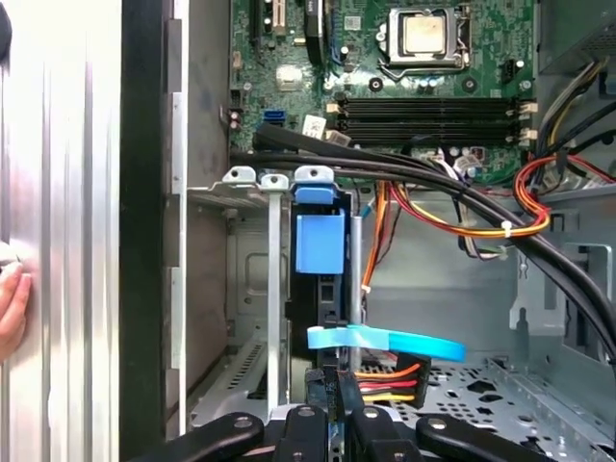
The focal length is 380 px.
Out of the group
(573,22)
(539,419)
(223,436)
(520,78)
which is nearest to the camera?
(223,436)

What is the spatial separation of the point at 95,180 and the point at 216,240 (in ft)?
0.449

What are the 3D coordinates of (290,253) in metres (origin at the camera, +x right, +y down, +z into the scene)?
(-0.008, 0.008, 0.178)

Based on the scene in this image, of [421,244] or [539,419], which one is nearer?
[539,419]

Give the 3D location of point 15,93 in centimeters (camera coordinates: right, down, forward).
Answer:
(-26.6, -12.9, 34.2)

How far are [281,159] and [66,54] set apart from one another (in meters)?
0.245

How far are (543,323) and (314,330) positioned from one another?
0.621ft

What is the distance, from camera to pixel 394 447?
0.088m

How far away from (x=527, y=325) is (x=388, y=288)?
0.107 metres

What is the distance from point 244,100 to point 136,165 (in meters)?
0.177

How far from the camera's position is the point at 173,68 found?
0.536 ft

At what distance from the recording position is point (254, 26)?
31.0cm

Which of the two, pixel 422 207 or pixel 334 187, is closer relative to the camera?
pixel 334 187

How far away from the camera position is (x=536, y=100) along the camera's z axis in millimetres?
310

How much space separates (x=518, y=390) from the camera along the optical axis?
256 mm

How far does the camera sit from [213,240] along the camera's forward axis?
0.287m

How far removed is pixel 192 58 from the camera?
0.233 m

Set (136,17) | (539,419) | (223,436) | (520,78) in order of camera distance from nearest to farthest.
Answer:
(223,436) < (136,17) < (539,419) < (520,78)

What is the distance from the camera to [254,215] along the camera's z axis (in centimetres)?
32.7

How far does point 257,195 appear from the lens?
8.46 inches

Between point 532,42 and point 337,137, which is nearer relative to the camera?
point 337,137

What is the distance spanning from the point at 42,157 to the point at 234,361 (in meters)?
0.258

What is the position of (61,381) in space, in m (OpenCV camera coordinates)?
(-0.225, 0.133, 0.342)
